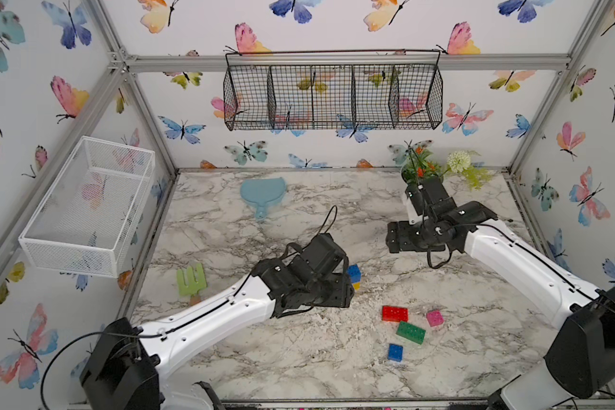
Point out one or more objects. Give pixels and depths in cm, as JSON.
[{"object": "pink small lego brick", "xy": [435, 318], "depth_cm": 88.6}, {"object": "green lego brick", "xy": [414, 334], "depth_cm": 86.4}, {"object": "blue small lego brick", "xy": [395, 352], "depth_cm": 83.7}]
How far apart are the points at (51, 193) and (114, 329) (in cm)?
36.7
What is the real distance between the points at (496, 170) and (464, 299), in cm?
52.1
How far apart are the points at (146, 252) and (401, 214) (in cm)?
78.8
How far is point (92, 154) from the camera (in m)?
0.78
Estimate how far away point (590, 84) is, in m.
0.92
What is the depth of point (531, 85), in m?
1.02
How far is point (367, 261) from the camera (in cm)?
101.4
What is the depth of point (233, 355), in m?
0.85
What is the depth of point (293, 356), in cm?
85.0
